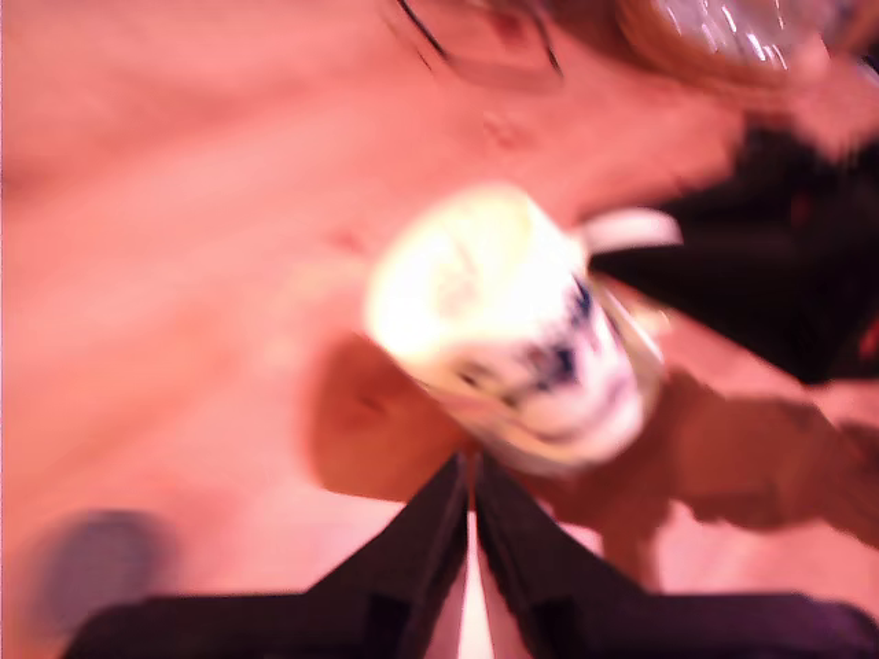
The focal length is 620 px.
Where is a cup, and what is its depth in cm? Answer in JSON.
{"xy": [484, 305], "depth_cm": 18.7}
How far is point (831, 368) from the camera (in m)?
0.194
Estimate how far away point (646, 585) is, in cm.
25.0
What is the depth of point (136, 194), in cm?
30.7
